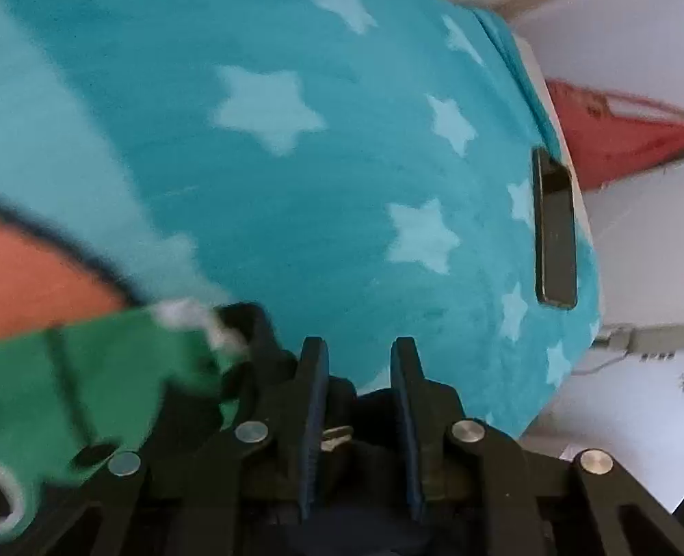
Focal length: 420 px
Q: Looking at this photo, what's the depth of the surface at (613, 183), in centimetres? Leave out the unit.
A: 64.8
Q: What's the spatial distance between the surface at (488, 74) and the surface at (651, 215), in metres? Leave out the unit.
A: 0.500
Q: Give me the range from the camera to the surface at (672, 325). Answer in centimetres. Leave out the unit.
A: 54.9
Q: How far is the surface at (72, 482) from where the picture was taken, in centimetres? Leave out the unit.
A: 10.6
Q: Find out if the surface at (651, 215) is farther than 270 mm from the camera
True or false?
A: true
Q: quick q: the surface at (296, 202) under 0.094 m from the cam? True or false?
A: false
